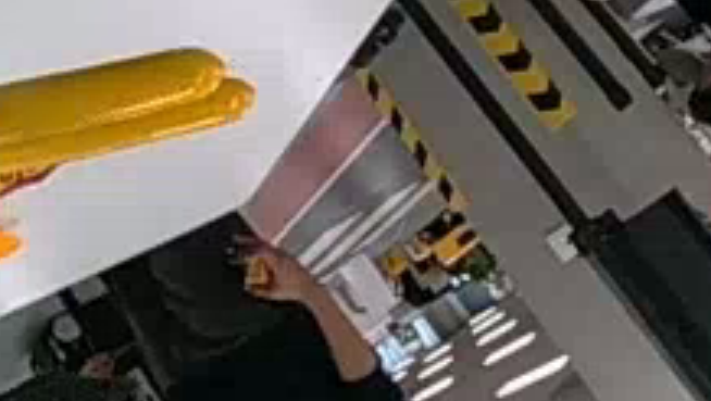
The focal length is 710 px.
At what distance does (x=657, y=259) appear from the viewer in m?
1.785

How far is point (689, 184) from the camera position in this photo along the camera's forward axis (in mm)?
2602

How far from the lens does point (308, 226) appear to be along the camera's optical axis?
6.096 metres

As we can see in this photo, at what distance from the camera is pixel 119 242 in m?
0.859

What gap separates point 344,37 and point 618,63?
91.89 inches

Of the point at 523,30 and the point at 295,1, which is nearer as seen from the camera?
the point at 295,1

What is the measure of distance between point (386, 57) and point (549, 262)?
1105 mm

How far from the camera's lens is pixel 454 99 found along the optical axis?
2877 mm

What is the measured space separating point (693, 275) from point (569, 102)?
104.7 cm

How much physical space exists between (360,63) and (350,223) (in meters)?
4.303

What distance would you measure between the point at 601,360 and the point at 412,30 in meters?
1.550

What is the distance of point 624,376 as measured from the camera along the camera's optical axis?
2.774 m

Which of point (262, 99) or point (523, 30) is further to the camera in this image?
point (523, 30)

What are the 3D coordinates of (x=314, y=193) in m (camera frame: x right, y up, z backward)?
(-0.293, 0.052, -5.281)

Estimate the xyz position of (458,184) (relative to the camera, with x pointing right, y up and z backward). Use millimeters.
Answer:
(439, 70, -2985)

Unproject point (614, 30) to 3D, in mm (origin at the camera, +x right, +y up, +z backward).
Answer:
(1047, 685, -2767)

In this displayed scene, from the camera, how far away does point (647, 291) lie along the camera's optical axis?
179.5 centimetres

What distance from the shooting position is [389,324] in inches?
447.78

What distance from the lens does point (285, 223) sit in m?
5.536

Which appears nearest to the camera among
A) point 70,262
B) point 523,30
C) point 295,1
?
point 295,1

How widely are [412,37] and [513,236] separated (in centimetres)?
92.5

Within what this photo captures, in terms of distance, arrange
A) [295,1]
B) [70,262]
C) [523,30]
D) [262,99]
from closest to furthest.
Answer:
[295,1] → [262,99] → [70,262] → [523,30]
